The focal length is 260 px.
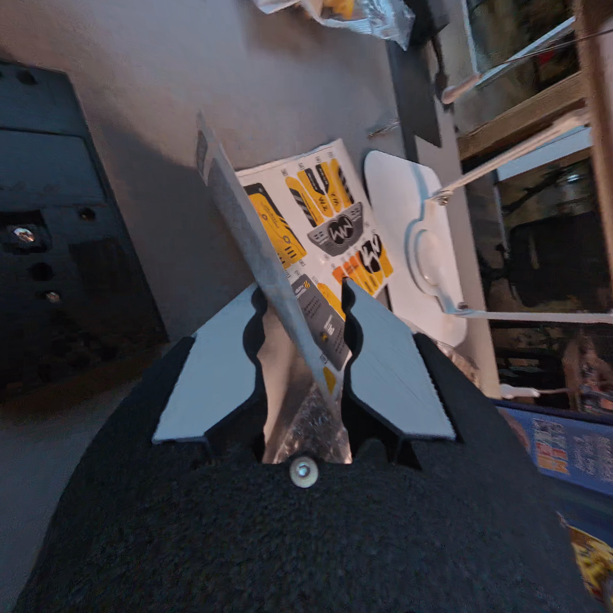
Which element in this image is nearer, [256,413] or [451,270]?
[256,413]

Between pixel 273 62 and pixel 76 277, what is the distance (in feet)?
0.657

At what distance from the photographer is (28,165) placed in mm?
85

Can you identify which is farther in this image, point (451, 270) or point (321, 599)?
point (451, 270)

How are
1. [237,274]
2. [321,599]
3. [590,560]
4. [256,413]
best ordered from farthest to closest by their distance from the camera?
[590,560], [237,274], [256,413], [321,599]

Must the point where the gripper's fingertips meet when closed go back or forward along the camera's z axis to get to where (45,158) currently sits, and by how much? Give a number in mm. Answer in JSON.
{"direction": "back", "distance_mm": 65}

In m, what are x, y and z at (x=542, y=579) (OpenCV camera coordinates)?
(0.038, 0.044, 0.042)

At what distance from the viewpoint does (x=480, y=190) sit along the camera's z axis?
2.711 meters

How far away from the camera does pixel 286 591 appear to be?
38 mm

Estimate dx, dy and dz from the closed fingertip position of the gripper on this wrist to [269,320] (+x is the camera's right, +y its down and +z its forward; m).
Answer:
(-0.023, 0.023, 0.012)

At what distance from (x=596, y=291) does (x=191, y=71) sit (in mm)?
2267

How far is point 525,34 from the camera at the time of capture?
4.553 meters

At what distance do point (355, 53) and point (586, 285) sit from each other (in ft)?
6.959

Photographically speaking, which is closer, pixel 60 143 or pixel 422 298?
pixel 60 143

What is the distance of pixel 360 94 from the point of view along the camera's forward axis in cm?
25.3

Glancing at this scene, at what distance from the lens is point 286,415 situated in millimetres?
166

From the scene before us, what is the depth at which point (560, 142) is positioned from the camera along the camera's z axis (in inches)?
99.74

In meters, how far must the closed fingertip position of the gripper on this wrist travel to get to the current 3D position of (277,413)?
0.084

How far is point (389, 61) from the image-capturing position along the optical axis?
296 millimetres

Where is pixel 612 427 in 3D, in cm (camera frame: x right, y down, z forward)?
(28.8, 11.3, 24.1)

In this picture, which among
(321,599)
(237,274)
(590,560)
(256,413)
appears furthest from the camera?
(590,560)

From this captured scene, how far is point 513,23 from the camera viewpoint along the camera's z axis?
4.419m

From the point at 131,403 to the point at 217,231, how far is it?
0.348 feet

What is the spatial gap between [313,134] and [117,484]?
0.236 metres

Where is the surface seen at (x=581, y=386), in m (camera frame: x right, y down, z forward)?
(1.320, 0.385, 1.233)

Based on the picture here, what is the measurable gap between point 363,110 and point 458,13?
4.316m

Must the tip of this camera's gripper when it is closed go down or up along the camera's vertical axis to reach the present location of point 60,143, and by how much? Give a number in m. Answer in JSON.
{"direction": "up", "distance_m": 0.043}
